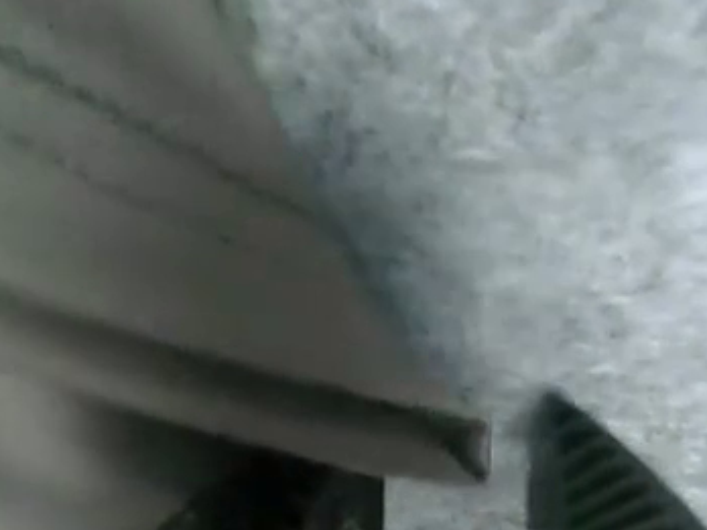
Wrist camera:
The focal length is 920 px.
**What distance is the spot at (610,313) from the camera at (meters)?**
About 0.105 meters

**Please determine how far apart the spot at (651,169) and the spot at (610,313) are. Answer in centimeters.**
About 1.8 centimeters

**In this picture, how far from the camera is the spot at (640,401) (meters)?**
About 0.111 meters

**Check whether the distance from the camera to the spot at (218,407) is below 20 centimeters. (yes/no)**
Yes

